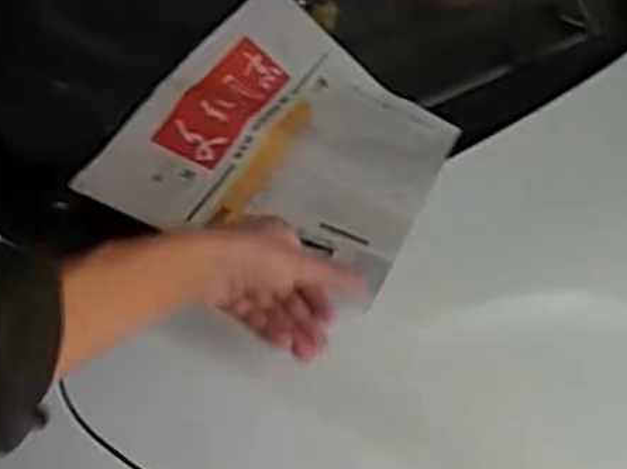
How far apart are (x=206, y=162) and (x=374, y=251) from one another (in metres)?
0.17

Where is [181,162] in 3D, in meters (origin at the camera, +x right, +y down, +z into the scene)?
(-0.116, -0.063, 0.792)

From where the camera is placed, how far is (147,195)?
76.4 cm

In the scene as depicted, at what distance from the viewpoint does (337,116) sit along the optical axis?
3.052 ft

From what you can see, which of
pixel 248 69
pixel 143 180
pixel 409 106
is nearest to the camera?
pixel 143 180

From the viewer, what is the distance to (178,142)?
819mm

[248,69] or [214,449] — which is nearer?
[214,449]

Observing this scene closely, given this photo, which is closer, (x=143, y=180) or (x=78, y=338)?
(x=78, y=338)

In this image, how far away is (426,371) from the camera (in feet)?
2.48

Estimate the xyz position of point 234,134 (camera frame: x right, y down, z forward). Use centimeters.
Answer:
(-7.2, -9.2, 83.0)

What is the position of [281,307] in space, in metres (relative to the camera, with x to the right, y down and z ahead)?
(-0.023, 0.051, 0.628)

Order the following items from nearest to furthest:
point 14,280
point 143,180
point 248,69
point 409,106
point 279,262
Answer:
point 14,280 → point 279,262 → point 143,180 → point 248,69 → point 409,106

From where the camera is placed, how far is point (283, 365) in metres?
0.63

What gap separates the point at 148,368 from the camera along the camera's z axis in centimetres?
62.7

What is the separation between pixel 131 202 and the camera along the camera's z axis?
0.75 metres

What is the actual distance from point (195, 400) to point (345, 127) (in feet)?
1.28

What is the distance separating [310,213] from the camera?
79.5cm

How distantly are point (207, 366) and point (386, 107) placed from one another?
44.3 centimetres

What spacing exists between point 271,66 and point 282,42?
7.3cm

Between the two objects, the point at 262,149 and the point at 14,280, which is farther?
the point at 262,149

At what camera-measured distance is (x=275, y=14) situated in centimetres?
94.0

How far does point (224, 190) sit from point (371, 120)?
0.23 m

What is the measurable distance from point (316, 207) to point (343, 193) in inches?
1.28
